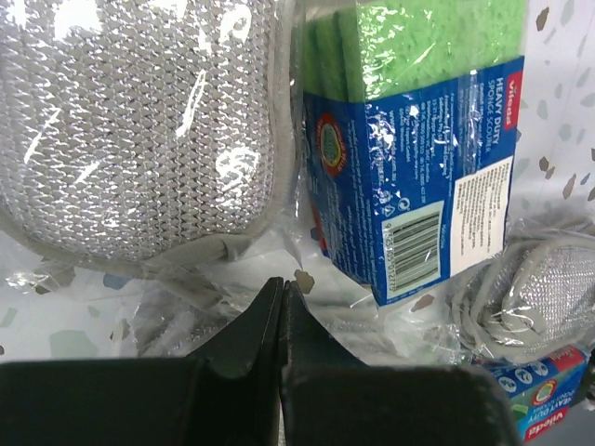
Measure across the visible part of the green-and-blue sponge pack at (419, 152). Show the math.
True size ≈ 8.7 cm
Edges: (307, 152), (513, 152)
Size in the image = 513 − 307 = 206 px
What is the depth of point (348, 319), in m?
0.204
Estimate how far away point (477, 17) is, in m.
0.120
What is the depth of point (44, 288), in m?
0.156
